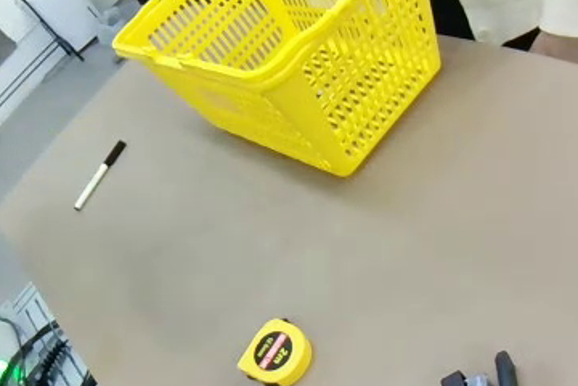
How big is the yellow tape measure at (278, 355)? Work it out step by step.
Physical span ≈ 5.6 cm
Opposite edges: (262, 381), (296, 329)
Span in the image = √((296 − 262)² + (381 − 329)²) = 62 px
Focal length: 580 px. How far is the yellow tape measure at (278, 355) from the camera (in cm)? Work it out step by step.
Depth = focal length × physical span ÷ span in the image = 580 × 5.6 ÷ 62 = 52.4 cm
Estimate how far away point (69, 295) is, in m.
0.776
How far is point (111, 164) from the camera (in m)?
0.914
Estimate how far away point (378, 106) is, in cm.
58.8
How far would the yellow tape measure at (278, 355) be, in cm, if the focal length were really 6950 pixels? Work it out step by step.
Depth = focal length × physical span ÷ span in the image = 6950 × 5.6 ÷ 62 = 627.7 cm
